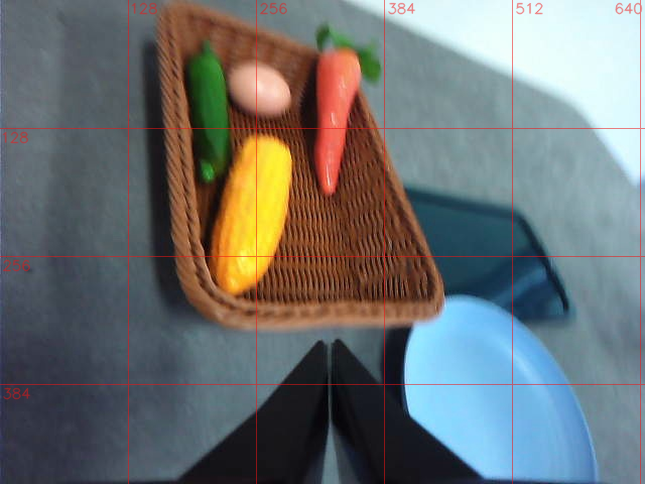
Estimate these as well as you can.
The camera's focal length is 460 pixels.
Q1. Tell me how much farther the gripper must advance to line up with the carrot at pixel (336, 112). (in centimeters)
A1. 35.5 centimeters

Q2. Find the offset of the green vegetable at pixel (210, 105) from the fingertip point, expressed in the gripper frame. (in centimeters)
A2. Left: 9.8 centimeters, up: 4.5 centimeters and forward: 28.1 centimeters

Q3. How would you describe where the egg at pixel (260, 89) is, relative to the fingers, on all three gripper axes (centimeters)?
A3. Left: 6.6 centimeters, up: 5.5 centimeters and forward: 34.6 centimeters

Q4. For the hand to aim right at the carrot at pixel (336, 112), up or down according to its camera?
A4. Up

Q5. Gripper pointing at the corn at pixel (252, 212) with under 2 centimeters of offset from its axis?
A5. No

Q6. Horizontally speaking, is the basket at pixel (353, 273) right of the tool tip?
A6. Yes

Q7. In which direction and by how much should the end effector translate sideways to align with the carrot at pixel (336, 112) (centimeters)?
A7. Right: 0.5 centimeters

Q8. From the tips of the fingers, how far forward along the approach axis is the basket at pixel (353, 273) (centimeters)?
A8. 26.0 centimeters

